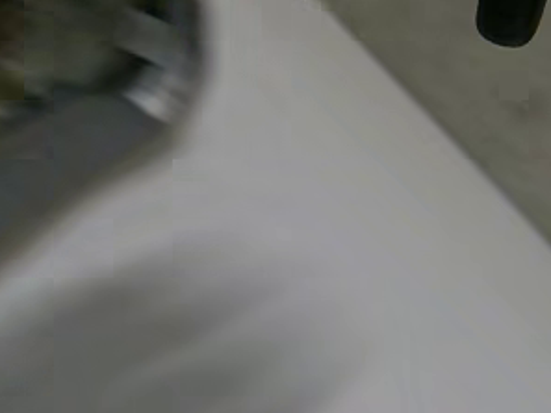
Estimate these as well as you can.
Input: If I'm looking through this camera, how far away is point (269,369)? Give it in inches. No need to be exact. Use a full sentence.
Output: Point (269,369) is at a depth of 11in.
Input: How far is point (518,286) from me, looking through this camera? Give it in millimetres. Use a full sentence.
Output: From the lens, point (518,286) is about 530mm away.
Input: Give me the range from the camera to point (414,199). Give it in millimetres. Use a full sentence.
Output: Measured from the camera, point (414,199) is 518mm away.
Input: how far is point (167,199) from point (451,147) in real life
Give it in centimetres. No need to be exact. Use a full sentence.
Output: Point (167,199) lies at a distance from point (451,147) of about 40cm.
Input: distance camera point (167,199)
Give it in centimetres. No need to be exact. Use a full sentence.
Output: The estimated depth of point (167,199) from the camera is 33cm.
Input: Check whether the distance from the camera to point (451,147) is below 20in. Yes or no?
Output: no
